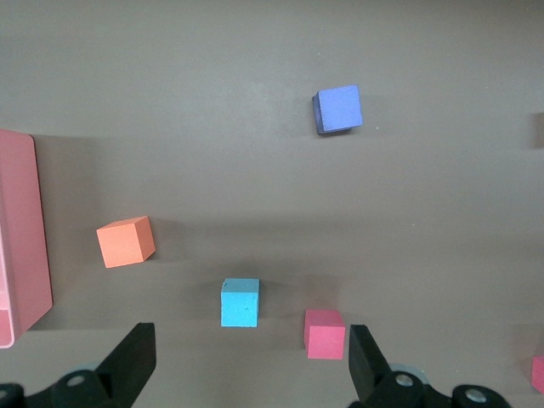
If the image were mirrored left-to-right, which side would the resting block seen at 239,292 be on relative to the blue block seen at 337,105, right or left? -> right
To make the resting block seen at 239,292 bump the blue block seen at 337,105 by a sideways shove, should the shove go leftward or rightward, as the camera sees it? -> rightward
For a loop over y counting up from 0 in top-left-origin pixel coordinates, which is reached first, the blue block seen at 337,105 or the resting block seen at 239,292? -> the blue block
